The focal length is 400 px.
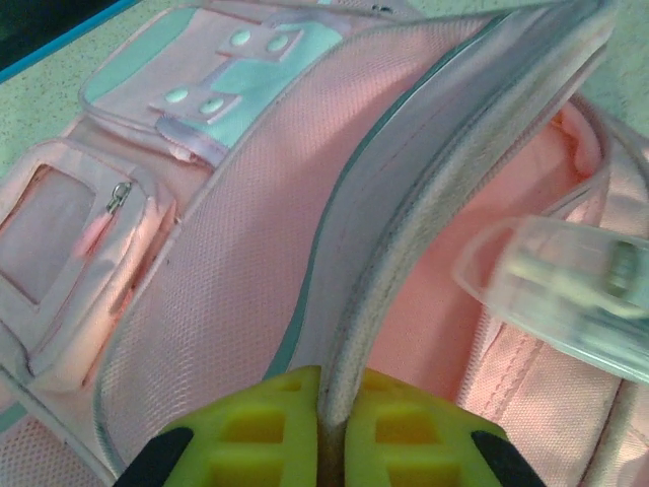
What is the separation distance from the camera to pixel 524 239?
0.136 metres

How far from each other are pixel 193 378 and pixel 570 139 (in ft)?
0.627

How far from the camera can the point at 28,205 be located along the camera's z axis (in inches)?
9.47

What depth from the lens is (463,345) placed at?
143mm

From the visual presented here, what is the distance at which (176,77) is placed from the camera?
244 millimetres

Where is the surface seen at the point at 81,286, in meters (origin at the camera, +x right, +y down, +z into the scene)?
(-0.120, 0.021, 0.193)

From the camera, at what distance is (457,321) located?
0.481ft

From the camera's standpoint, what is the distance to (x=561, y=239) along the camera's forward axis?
132 millimetres

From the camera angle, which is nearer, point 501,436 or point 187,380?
point 501,436

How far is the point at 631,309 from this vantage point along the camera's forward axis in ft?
0.368

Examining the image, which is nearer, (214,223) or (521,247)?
(521,247)

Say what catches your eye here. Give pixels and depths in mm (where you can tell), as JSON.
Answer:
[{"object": "bag", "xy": [234, 284], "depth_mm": 163}, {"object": "clear plastic case", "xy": [567, 294]}]

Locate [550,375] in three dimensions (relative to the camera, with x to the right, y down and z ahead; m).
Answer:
(0.079, 0.047, 0.138)

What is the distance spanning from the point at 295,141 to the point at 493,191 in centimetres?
9.1

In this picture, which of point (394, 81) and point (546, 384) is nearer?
point (546, 384)

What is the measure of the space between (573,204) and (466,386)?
3.36 inches

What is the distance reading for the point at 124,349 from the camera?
0.163m

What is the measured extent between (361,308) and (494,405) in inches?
3.55
